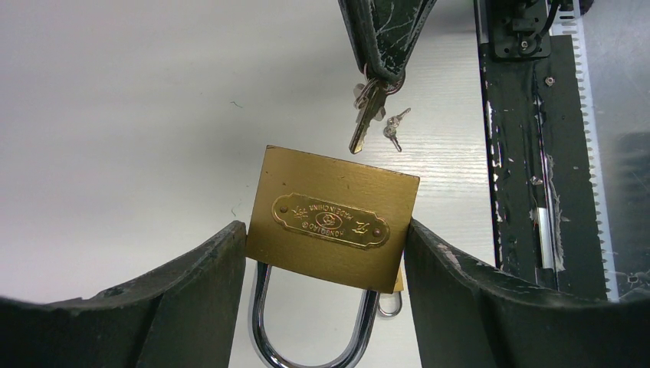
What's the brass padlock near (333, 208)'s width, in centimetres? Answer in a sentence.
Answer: The brass padlock near (333, 208) has a width of 6.3 cm.
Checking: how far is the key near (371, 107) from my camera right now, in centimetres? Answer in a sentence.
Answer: The distance between the lens and the key near (371, 107) is 13.8 cm.
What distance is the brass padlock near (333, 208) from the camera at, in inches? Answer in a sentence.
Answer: From the viewpoint of this photo, the brass padlock near (333, 208) is 5.3 in away.
